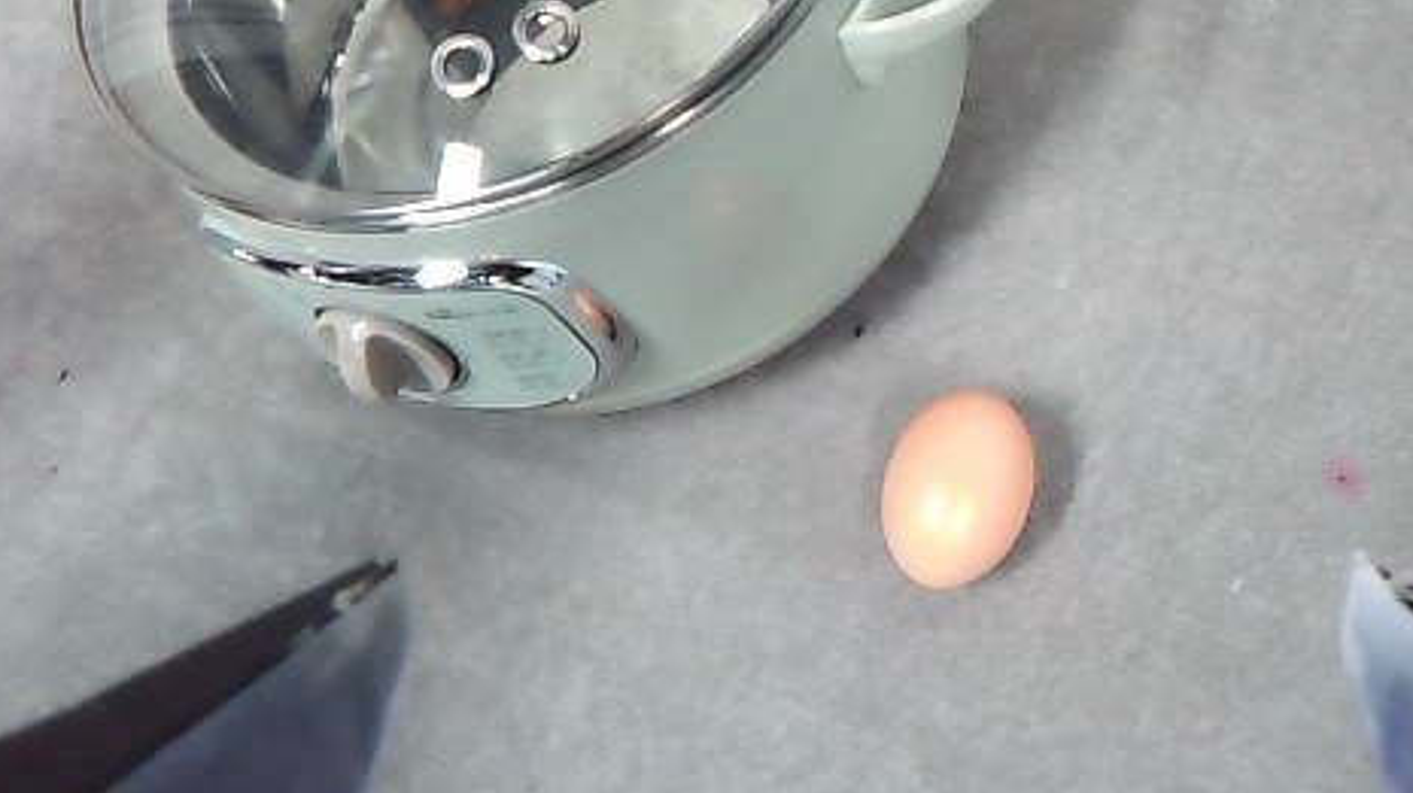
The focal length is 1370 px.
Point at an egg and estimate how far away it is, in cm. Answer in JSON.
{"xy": [961, 472], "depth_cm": 38.6}
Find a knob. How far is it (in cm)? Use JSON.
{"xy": [387, 360], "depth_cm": 37.5}
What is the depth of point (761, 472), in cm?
43.7
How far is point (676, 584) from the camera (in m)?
0.426
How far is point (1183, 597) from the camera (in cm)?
39.4
